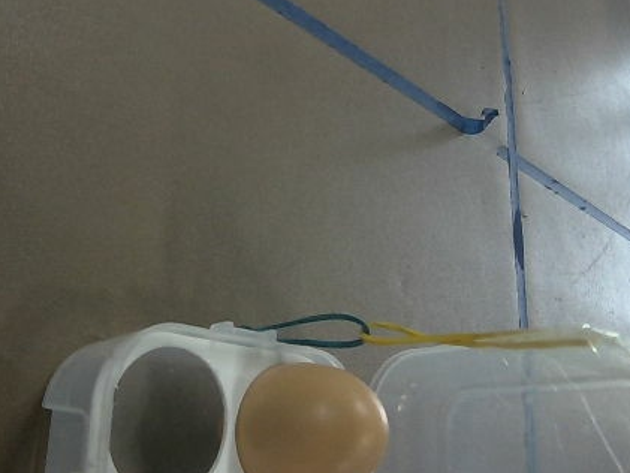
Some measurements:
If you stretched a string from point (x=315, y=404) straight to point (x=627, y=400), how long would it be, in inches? ~3.4 inches
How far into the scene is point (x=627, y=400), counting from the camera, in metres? ~0.195 metres
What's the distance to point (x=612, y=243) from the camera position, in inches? ~23.1 inches
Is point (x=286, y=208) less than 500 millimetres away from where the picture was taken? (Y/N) Y
